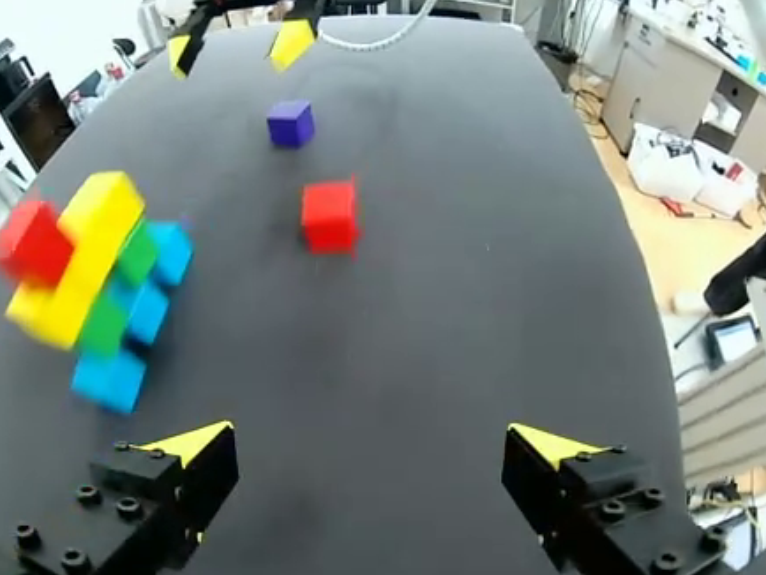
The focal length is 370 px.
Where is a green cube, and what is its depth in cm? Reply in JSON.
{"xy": [142, 251], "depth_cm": 18.6}
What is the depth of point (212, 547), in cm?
14.2
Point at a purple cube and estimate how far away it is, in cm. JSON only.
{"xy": [290, 119], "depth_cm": 27.6}
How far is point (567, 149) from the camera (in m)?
0.295
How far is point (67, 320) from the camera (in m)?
0.134
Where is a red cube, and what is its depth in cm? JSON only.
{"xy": [329, 224], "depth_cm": 21.7}
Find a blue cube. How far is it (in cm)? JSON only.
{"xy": [110, 381], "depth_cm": 16.2}
